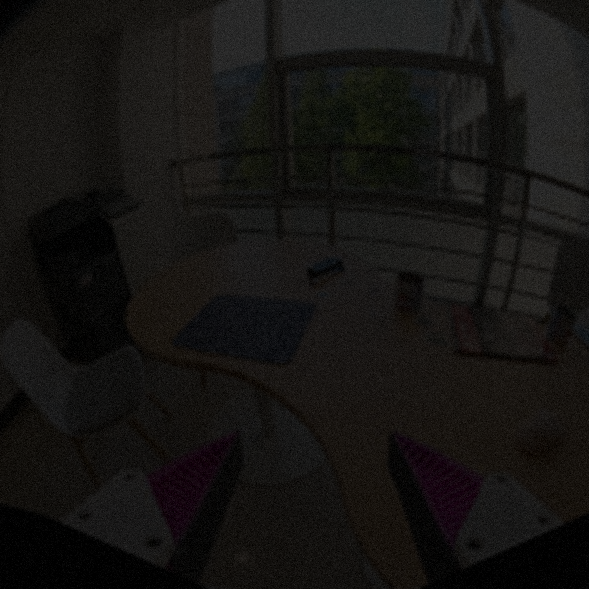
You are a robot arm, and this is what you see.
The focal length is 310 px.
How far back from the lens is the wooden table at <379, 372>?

The depth is 0.569 m.

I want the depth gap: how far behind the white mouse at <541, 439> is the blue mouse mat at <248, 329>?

Approximately 0.393 m.

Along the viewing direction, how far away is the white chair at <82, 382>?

Roughly 1.001 m from the viewpoint.

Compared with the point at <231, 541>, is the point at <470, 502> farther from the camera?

no

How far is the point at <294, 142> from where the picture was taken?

It's 2.068 m away.

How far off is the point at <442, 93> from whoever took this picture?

About 1.502 m.

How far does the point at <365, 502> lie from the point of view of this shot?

Maybe 0.336 m.

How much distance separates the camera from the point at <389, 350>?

Somewhere near 0.622 m.

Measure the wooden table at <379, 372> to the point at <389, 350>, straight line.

That's roughly 0.072 m.

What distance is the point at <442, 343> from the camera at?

0.627 m, roughly.

